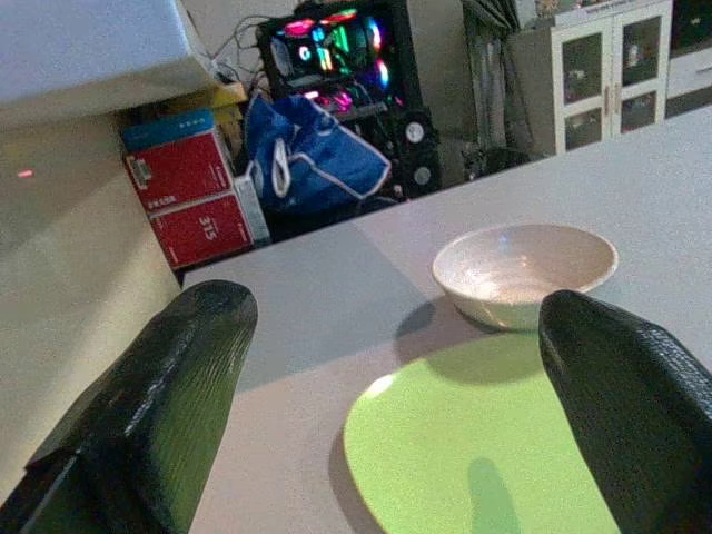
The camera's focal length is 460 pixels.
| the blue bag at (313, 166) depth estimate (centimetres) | 87.2 |
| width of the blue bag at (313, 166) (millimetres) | 264 |
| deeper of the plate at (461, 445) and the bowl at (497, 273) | bowl |
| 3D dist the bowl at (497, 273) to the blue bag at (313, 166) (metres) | 0.508 |
